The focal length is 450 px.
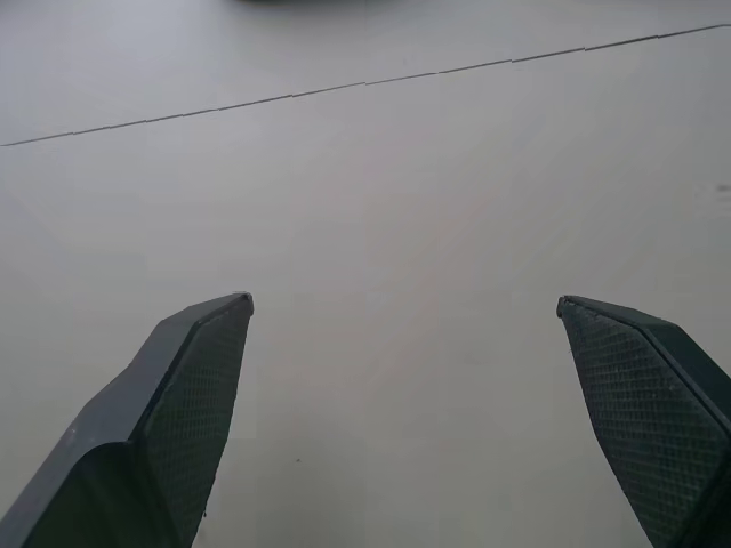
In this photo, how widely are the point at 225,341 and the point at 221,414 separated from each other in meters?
0.013

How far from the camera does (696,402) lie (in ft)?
0.197

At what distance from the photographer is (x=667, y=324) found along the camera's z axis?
2.88 inches

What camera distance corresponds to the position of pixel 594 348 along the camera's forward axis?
0.289ft

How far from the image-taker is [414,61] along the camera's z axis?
0.223m

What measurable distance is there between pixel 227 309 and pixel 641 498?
0.078m

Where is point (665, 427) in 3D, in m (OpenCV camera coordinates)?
(0.045, 0.023, 0.066)

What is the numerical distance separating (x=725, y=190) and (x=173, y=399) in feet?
0.661

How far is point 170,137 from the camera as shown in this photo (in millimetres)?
205

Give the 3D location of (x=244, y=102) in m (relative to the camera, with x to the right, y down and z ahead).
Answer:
(-0.057, -0.083, 0.213)

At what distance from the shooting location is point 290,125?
20.3 centimetres

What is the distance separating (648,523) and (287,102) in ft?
0.667

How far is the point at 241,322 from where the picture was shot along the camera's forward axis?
0.314ft

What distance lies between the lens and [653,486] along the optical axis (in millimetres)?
68

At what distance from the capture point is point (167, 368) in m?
0.063

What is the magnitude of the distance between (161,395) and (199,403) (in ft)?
0.039

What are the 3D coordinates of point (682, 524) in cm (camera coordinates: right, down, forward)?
(4.4, 3.5, 6.2)
